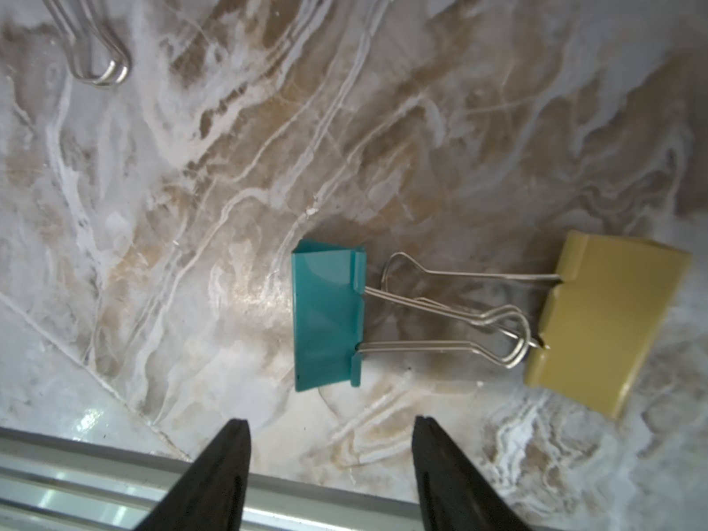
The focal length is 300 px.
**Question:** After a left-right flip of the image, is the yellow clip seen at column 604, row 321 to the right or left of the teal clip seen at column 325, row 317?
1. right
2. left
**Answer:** 2

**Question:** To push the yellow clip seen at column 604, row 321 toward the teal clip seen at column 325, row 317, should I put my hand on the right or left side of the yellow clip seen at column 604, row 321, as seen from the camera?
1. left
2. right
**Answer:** 2

